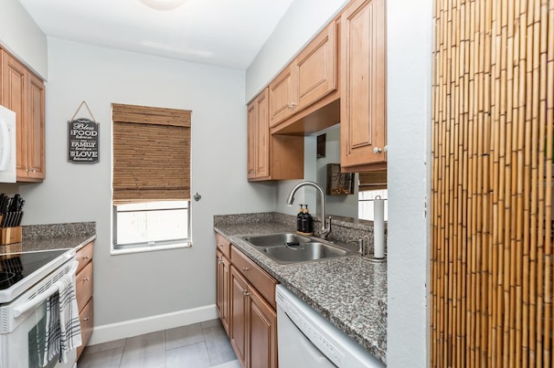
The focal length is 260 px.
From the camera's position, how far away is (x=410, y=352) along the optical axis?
0.58m

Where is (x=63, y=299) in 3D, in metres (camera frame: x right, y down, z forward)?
(-1.25, 0.68, 1.53)

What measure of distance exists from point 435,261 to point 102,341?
9.59ft

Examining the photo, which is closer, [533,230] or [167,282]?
[533,230]

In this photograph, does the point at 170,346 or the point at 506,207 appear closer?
the point at 506,207

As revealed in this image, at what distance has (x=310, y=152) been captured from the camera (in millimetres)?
2538

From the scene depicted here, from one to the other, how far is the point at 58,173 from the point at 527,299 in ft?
9.93

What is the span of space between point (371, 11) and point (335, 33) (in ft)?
0.94

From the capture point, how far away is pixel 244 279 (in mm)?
1789

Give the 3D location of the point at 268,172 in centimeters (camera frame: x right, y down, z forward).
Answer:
(-8, -11, 244)

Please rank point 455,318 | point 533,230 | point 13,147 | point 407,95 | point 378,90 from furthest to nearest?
point 13,147, point 378,90, point 407,95, point 455,318, point 533,230

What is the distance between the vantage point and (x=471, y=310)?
471 mm

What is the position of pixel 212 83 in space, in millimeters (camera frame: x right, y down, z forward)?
(-701, -1094, 2837)

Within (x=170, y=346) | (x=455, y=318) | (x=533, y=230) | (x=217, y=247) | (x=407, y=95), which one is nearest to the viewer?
(x=533, y=230)

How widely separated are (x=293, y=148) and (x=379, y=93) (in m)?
1.39

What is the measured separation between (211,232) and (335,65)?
2.09 metres

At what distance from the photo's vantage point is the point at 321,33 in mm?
1553

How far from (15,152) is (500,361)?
2593mm

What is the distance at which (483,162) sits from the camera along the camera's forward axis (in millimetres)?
452

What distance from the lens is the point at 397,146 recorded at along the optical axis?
621mm

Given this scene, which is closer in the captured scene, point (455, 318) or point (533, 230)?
point (533, 230)

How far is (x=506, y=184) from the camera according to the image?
1.38ft

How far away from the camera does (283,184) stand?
2.89 metres
